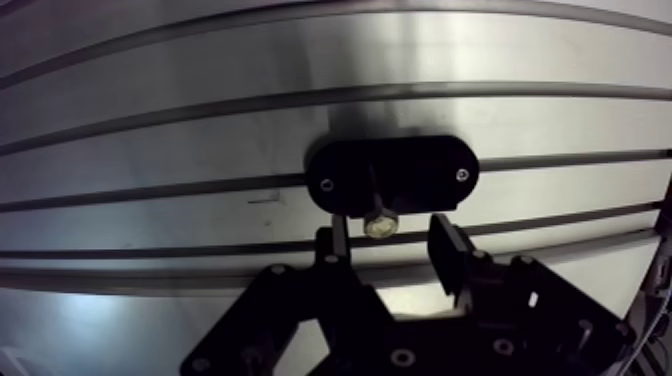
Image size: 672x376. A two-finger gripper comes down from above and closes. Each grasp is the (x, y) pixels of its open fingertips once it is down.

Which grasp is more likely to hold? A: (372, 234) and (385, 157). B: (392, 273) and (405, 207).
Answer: A

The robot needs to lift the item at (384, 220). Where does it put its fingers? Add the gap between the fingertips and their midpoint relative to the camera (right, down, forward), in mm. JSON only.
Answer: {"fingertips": [[339, 206], [406, 191]], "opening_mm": 38, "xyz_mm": [29, 4, 215]}

